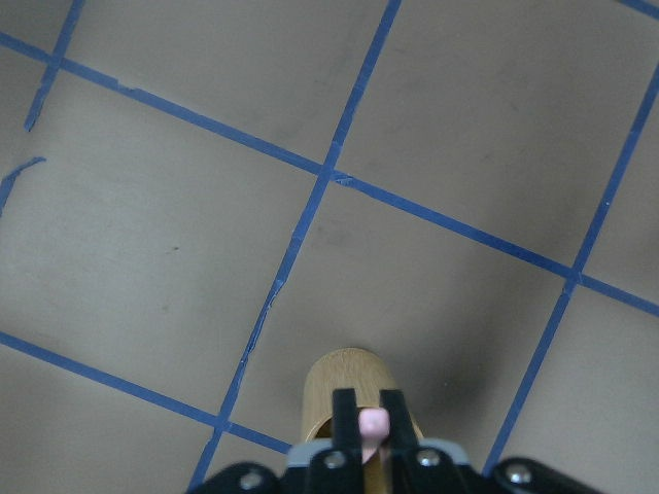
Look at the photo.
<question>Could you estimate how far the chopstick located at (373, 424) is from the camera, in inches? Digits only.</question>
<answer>5</answer>
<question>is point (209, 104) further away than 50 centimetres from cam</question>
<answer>no</answer>
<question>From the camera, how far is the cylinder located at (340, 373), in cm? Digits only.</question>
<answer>35</answer>
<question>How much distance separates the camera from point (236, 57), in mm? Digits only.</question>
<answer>402</answer>
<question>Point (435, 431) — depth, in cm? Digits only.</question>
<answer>42</answer>
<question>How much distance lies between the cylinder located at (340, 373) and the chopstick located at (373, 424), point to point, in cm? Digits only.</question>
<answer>22</answer>
